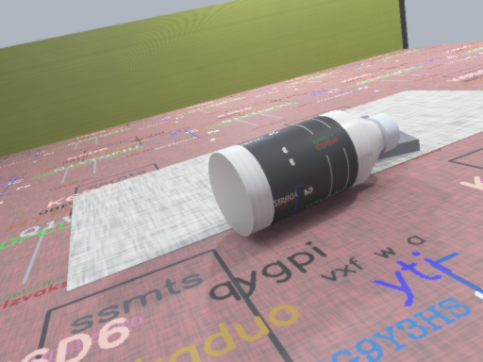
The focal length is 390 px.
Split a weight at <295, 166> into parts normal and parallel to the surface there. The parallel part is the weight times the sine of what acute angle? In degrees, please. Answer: ~67°
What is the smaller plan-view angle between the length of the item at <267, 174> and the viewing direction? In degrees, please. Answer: ~65°
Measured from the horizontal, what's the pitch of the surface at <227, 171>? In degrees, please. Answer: ~90°
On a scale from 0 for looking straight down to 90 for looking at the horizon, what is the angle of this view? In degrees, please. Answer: ~72°
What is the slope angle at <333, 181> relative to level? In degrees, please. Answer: ~73°
